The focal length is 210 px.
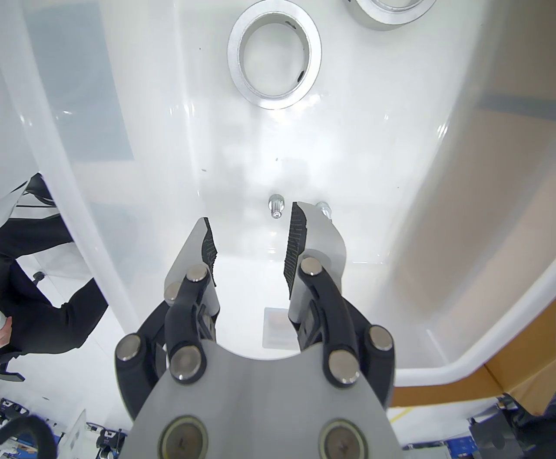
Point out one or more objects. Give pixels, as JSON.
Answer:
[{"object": "wide aluminium ring", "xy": [274, 57]}]

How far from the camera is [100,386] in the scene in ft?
7.173

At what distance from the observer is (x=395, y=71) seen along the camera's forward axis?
0.380ft

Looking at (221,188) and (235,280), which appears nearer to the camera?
(221,188)

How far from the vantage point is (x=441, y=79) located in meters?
0.116

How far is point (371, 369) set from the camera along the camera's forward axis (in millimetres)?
60

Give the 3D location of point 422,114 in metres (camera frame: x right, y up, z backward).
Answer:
(0.099, 0.069, -0.127)

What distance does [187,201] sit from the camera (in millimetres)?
163

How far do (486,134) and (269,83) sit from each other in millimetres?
126

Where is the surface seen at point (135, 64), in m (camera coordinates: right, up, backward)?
(-0.072, 0.085, -0.109)

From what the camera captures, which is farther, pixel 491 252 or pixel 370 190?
pixel 370 190

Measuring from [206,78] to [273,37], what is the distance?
44mm

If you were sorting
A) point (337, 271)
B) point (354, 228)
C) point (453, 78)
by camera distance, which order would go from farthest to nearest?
point (354, 228) > point (453, 78) > point (337, 271)

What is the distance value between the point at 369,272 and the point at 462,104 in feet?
0.486

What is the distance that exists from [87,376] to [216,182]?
10.368ft

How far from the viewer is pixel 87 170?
6.8 centimetres

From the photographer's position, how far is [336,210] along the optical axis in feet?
0.553

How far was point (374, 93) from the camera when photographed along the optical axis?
0.123 metres
